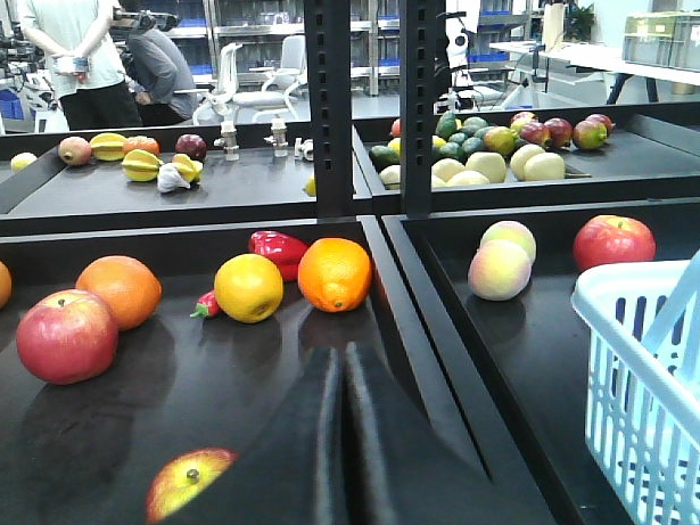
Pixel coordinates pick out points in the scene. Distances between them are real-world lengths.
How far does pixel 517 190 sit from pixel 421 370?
547mm

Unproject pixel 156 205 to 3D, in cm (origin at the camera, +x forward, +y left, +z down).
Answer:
(114.0, 39.5, -11.6)

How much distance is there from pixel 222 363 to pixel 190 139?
930mm

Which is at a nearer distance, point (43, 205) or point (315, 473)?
point (315, 473)

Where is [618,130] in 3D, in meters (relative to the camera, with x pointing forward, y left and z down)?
(1.636, -0.774, -0.382)

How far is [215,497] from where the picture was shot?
0.067 metres

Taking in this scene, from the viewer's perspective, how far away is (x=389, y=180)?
1.037m

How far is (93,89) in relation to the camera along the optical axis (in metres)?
2.798

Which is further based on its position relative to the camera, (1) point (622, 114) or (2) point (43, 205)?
(1) point (622, 114)

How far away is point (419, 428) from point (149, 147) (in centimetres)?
145.5

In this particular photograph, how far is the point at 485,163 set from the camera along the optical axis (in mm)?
1116

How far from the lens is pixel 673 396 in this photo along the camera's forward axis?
0.315 metres

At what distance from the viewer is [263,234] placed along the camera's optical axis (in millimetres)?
799

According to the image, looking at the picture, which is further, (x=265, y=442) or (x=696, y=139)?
(x=696, y=139)

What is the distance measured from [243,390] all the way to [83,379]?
6.58 inches

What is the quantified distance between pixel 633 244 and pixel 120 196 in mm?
992

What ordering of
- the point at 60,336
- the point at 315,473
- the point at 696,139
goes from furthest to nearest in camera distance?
1. the point at 696,139
2. the point at 60,336
3. the point at 315,473

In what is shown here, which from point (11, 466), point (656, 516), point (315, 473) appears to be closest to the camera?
point (315, 473)

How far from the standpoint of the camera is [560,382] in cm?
57.8

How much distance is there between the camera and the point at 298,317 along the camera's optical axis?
0.709 metres

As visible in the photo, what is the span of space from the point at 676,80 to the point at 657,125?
934 millimetres

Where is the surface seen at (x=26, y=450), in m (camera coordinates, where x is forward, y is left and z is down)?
(0.505, 0.288, 0.167)

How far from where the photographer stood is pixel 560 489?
40.4 centimetres
